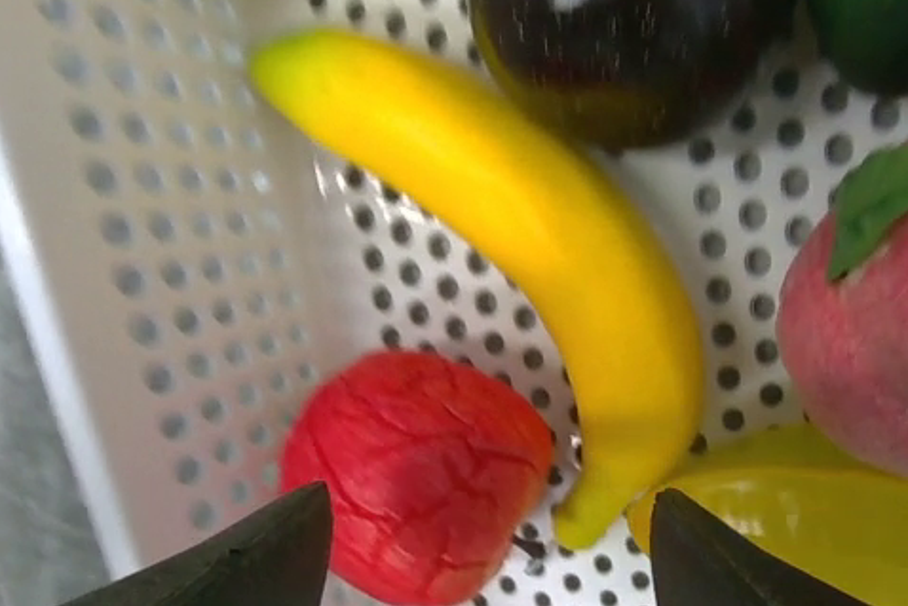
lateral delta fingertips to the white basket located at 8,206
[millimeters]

96 millimeters to the left, more or less.

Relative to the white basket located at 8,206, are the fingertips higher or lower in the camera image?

The fingertips are lower in the camera image.

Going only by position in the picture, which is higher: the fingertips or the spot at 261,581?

The fingertips are higher in the picture.

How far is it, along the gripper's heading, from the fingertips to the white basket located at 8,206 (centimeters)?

Roughly 4.5 centimeters ahead of the tips.

